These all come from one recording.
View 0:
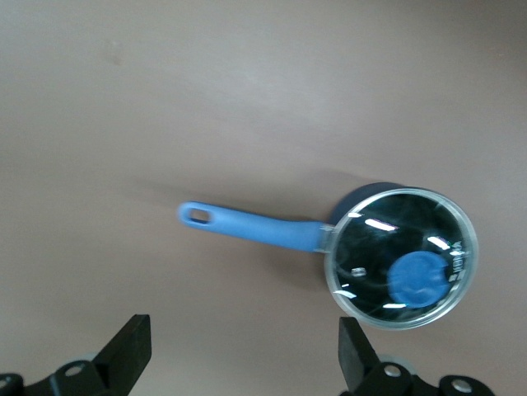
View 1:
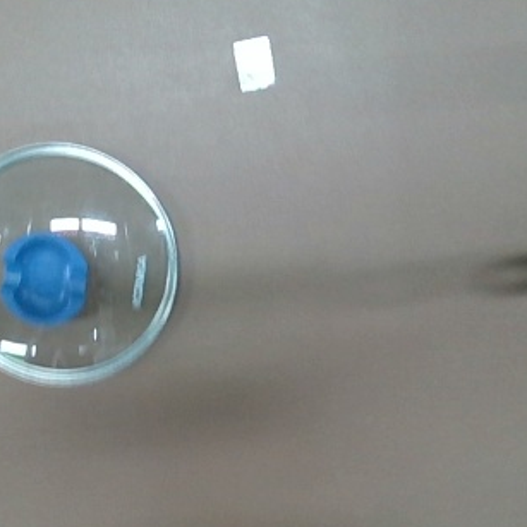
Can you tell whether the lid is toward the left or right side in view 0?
right
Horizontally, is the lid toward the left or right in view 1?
left
